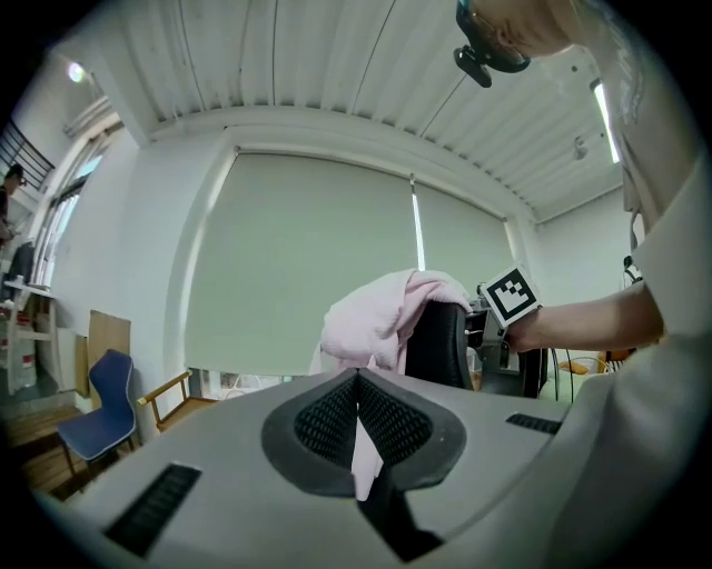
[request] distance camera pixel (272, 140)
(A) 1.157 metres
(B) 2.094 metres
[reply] (A)
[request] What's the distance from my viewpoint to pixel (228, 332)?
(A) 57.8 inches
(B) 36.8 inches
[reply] (B)
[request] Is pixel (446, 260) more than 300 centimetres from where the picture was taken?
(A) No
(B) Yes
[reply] (A)
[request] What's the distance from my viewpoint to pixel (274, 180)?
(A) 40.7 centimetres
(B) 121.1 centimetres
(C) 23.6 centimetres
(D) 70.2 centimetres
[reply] (B)
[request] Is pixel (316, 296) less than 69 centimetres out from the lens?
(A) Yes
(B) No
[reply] (B)
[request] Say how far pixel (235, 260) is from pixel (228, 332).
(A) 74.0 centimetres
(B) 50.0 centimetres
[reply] (B)
